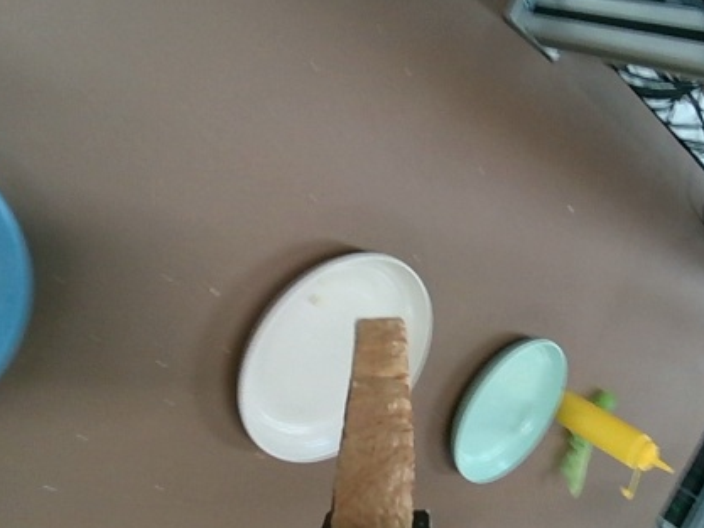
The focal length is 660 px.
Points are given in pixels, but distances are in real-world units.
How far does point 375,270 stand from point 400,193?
70mm

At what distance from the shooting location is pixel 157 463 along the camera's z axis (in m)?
0.510

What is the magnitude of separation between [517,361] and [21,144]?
0.578 m

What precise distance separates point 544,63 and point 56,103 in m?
0.429

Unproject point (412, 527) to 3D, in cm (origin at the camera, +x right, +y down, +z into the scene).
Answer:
(1.4, 6.0, 14.6)

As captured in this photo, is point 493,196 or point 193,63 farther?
point 493,196

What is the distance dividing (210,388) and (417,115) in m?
0.274

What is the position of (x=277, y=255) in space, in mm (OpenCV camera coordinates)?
(-55, -6, 507)

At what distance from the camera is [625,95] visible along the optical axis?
72.1cm

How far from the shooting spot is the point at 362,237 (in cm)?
55.3

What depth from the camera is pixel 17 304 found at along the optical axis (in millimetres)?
380

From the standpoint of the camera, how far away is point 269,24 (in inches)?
17.16

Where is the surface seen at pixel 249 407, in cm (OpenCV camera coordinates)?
(-8.0, 11.4, 51.9)

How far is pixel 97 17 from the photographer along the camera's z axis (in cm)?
37.5

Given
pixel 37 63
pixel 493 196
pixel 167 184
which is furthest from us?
pixel 493 196

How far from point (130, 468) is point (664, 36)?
1.681ft

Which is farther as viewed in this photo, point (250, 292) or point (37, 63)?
point (250, 292)

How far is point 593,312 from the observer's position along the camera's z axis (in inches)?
34.25

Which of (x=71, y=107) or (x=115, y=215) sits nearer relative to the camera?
(x=71, y=107)

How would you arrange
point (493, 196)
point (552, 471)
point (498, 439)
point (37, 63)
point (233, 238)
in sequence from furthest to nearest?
point (552, 471), point (498, 439), point (493, 196), point (233, 238), point (37, 63)

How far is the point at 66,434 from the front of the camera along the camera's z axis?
45.5 centimetres

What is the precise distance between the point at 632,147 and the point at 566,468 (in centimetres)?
53.1

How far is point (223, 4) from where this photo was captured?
1.357 ft
